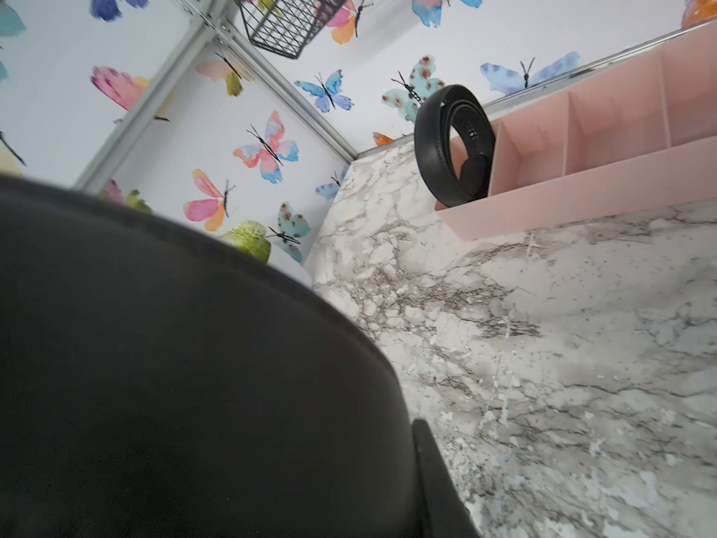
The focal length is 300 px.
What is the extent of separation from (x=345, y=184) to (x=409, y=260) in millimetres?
354

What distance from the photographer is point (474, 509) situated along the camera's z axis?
26.5cm

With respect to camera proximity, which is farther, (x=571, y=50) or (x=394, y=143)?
(x=394, y=143)

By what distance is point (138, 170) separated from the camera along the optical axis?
1.911 ft

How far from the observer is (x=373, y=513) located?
0.186ft

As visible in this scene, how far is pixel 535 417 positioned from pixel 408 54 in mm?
532

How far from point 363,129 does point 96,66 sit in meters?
0.481

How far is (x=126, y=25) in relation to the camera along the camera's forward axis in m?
0.541

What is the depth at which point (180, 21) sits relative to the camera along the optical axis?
57.9 centimetres

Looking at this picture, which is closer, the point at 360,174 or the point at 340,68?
the point at 340,68

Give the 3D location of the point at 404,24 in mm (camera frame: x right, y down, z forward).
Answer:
(75, -360, 468)

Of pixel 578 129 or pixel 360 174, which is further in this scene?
pixel 360 174

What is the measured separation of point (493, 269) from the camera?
35.4 cm

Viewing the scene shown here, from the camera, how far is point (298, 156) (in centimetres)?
74.4

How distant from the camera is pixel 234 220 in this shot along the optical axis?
68.5 cm

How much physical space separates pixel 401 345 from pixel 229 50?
65.1 centimetres

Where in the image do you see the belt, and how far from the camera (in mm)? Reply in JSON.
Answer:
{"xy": [435, 148], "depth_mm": 303}

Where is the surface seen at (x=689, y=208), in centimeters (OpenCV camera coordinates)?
(28.7, -4.9, 24.0)
